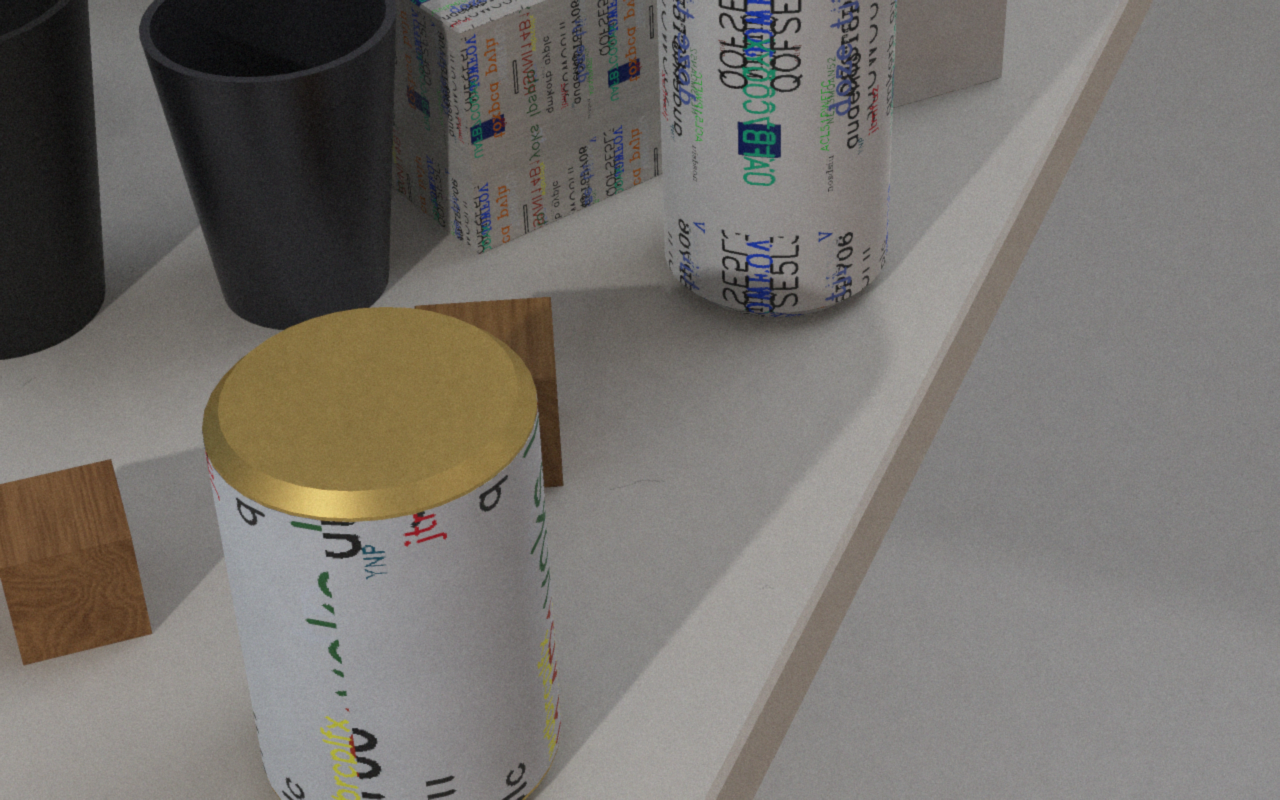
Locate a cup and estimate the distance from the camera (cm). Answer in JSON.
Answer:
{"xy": [283, 145], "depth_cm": 68.5}

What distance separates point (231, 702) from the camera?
1.999ft

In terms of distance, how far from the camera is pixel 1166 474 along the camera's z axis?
2.14 m

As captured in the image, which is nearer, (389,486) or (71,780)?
(389,486)

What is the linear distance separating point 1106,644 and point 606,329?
1.32 m

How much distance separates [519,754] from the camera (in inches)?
22.22

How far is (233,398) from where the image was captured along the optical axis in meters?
0.53

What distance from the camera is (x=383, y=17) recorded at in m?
0.71

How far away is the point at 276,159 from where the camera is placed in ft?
2.26

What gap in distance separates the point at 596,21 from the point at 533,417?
9.89 inches

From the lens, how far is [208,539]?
0.66m

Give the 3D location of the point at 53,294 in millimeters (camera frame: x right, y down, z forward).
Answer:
(-176, -32, 721)

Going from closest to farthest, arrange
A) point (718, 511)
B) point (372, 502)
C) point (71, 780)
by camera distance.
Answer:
point (372, 502) → point (71, 780) → point (718, 511)

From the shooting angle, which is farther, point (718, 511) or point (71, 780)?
point (718, 511)

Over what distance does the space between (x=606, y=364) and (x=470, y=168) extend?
0.08 metres

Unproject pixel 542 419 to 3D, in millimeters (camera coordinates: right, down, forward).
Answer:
(-27, 5, 657)

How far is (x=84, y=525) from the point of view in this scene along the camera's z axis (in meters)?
0.61

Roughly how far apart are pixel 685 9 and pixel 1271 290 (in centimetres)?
178.1
